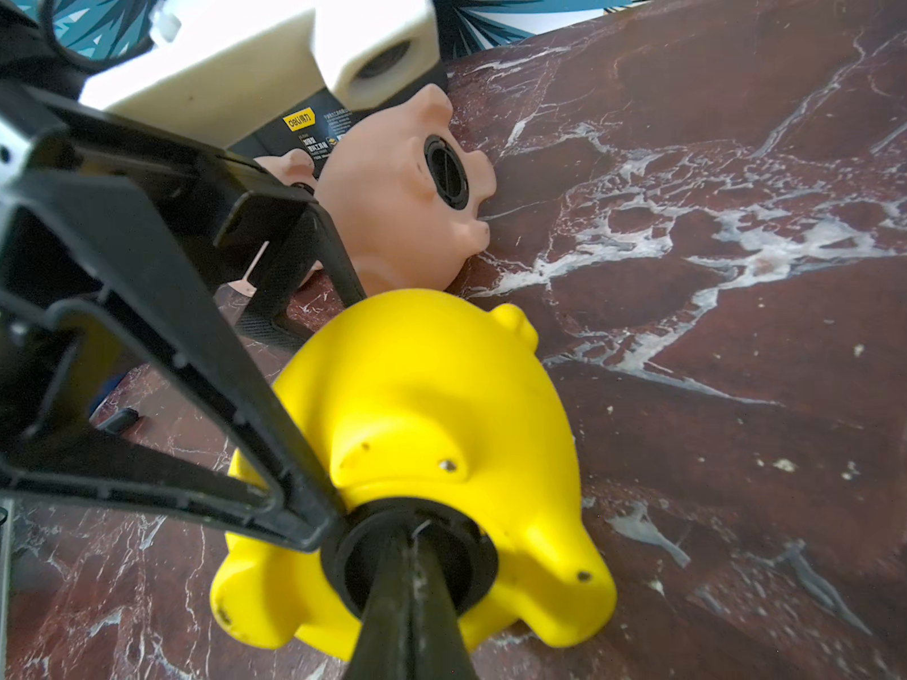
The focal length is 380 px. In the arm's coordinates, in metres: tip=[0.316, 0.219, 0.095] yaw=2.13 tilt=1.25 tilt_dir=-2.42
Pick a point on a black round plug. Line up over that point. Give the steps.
Black round plug: at (466, 550)
Spot straight below the gripper: (408, 552)
Gap right in the image ≈ 0.016 m
Gap up in the image ≈ -0.001 m
Image right, in the arm's axes = (cos(yaw), sin(yaw)) = (cos(2.13), sin(2.13)) = (-0.531, 0.848)
Image up, in the arm's axes = (-sin(yaw), cos(yaw)) = (-0.848, -0.531)
Move = gap right × image right + gap up × image up = 0.016 × (-0.531, 0.848) + (-0.001) × (-0.848, -0.531) = (-0.008, 0.014) m
Goal = tip + move = (0.316, 0.219) + (-0.008, 0.014) = (0.308, 0.233) m
Distance to move = √((-0.008)² + 0.014²) = 0.016 m
Lined up before the move (within 0.02 m)? 0.016 < 0.02, so yes
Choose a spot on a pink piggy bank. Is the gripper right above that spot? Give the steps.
Pink piggy bank: at (401, 236)
Spot straight below the gripper: (408, 552)
Gap right in the image ≈ -0.009 m
Gap up in the image ≈ 0.150 m
Image right, in the arm's axes = (cos(yaw), sin(yaw)) = (cos(2.13), sin(2.13)) = (-0.531, 0.848)
Image up, in the arm's axes = (-sin(yaw), cos(yaw)) = (-0.848, -0.531)
Move = gap right × image right + gap up × image up = -0.009 × (-0.531, 0.848) + 0.150 × (-0.848, -0.531) = (-0.122, -0.087) m
Goal = tip + move = (0.316, 0.219) + (-0.122, -0.087) = (0.194, 0.132) m
Distance to move = √((-0.122)² + (-0.087)²) = 0.150 m
Lined up (within 0.02 m)? 0.150 ≥ 0.02, so no
